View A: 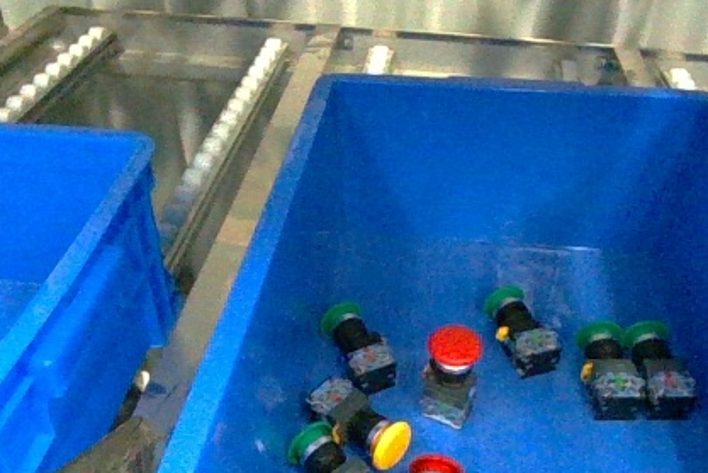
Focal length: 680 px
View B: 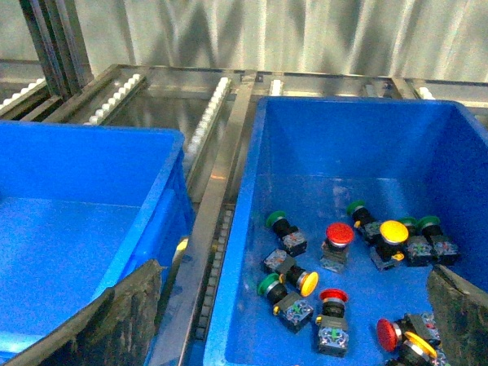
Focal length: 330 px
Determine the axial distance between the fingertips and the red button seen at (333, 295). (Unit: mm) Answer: 242
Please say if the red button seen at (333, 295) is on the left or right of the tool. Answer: right
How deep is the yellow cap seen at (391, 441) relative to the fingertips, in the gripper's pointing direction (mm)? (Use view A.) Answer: 281
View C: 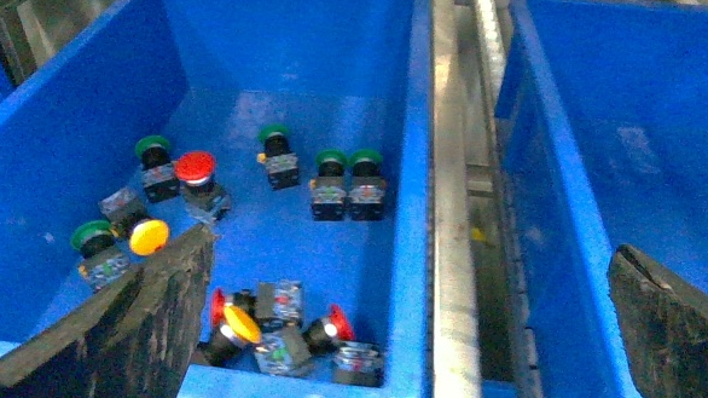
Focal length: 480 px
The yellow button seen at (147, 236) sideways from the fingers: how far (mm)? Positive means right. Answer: -222
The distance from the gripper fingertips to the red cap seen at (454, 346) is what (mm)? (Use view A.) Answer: 422
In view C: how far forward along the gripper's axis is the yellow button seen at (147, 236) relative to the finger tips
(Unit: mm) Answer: 284
